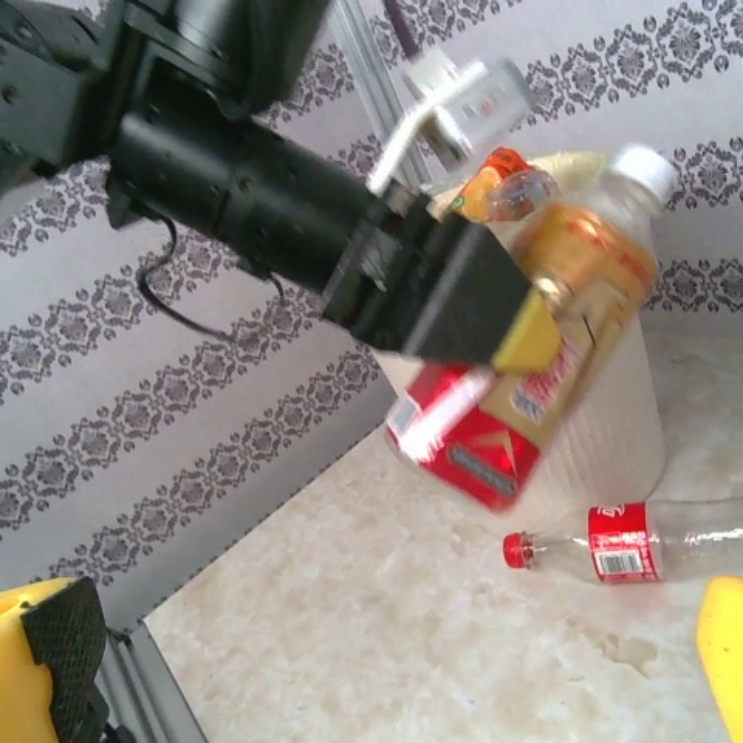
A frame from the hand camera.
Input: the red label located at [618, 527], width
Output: 45 mm
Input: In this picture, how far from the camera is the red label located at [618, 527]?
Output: 478 mm
